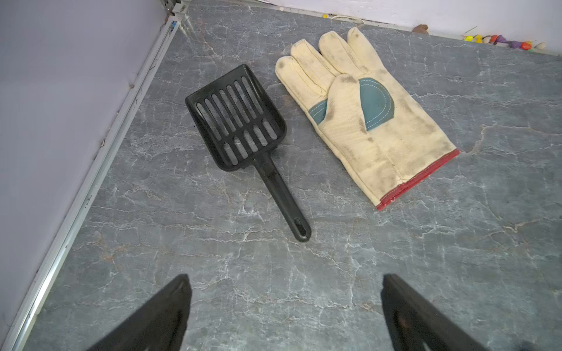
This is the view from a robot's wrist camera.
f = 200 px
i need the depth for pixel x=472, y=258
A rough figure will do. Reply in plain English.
Close to 23cm.

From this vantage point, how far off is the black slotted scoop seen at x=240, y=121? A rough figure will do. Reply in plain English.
Maybe 28cm.

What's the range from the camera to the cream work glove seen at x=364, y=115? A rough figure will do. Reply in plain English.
It's roughly 27cm from the lens.

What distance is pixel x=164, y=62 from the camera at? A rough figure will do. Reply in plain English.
That's 32cm.

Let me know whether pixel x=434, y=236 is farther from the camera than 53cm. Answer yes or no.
no

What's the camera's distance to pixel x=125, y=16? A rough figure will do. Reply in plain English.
About 33cm.

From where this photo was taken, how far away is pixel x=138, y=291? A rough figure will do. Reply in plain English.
Roughly 24cm.

